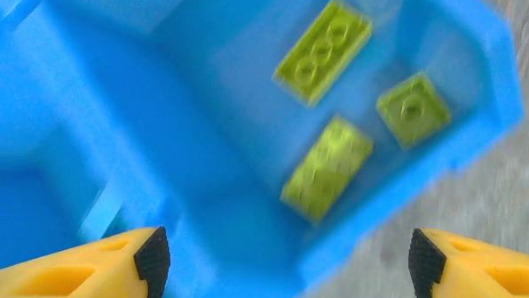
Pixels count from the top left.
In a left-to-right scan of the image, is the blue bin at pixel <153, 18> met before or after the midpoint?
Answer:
Before.
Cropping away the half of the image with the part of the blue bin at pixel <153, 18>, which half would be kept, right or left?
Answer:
Right.
